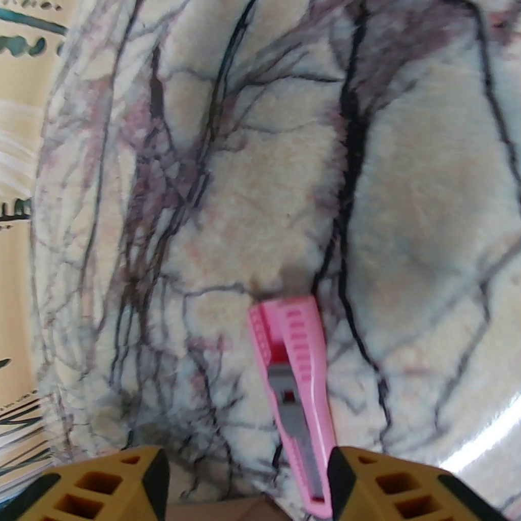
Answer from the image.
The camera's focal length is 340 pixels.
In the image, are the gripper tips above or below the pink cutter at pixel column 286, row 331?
below
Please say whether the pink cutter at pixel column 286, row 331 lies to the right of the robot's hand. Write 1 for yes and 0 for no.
1
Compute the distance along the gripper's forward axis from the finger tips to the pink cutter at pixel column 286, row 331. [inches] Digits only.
2.3
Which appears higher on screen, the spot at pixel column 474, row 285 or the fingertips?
the spot at pixel column 474, row 285
